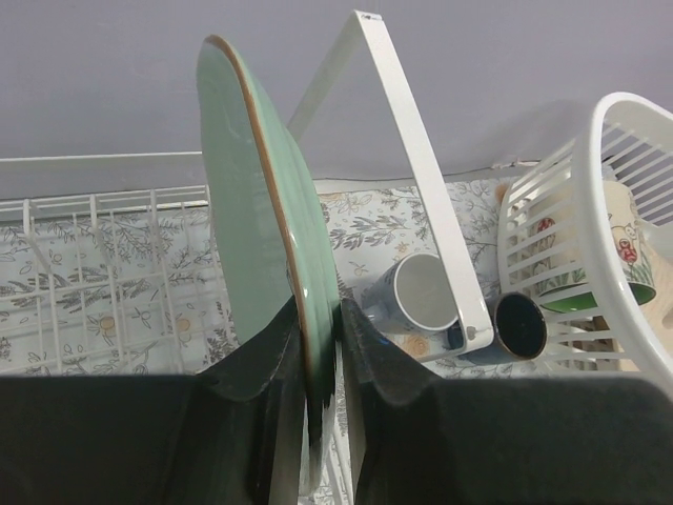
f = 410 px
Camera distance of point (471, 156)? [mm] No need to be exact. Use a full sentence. In camera coordinates, point (471, 156) has a depth of 524mm.
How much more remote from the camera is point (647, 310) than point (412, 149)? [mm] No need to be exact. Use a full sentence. From the viewpoint, point (647, 310) is farther than point (412, 149) by approximately 282mm.
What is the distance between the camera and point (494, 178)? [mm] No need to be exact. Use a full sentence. In camera coordinates, point (494, 178) has a depth of 551mm.
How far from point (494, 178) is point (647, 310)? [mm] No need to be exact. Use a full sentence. The vector from point (647, 310) to point (494, 178) has a length of 232mm.
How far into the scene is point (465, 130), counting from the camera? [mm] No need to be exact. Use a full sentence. In this image, the depth of point (465, 130) is roughly 460mm.
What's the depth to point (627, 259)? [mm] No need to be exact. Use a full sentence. The camera is separated from point (627, 259) by 370mm.
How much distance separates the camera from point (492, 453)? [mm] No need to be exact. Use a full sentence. Along the camera's viewing axis, point (492, 453) is 30mm out.
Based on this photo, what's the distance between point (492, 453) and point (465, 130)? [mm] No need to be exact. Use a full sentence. The real-world distance between point (492, 453) and point (465, 130) is approximately 479mm.
